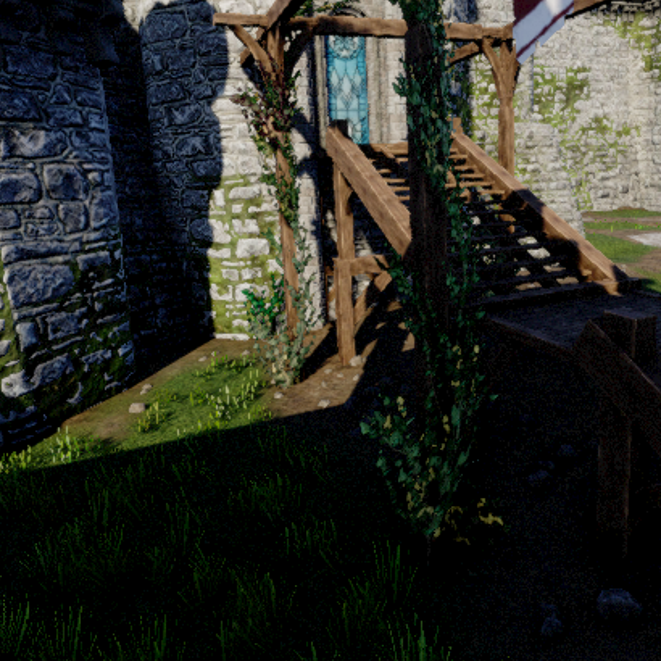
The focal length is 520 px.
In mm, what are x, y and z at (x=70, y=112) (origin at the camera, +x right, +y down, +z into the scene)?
(-5210, -4388, 9927)

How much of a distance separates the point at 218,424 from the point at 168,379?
10.7 ft

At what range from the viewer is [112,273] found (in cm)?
1139

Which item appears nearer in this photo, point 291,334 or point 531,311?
point 531,311

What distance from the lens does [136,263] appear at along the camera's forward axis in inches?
560

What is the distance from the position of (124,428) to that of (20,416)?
1.86 m

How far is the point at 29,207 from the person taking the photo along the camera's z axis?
9.50m

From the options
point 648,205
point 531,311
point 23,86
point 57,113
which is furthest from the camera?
point 648,205

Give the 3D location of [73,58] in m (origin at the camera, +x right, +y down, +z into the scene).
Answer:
(-5.17, -5.46, 9.82)

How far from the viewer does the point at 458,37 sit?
11.1 m

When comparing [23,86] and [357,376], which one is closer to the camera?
[23,86]

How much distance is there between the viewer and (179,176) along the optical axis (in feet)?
47.6

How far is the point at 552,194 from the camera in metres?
20.0

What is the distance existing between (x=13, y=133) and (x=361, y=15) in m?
9.67

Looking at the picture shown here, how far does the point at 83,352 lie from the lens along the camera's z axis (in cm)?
1098

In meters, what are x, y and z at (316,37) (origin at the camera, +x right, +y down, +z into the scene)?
(-0.39, -8.10, 13.31)

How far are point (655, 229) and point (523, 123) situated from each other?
32.4 ft

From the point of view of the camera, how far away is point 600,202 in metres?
31.4

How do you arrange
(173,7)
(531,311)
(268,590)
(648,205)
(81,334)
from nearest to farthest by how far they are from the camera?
1. (268,590)
2. (531,311)
3. (81,334)
4. (173,7)
5. (648,205)

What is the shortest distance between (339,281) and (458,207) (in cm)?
679

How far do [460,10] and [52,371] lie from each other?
1564cm

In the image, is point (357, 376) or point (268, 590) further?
point (357, 376)

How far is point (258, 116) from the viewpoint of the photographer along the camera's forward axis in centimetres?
1016
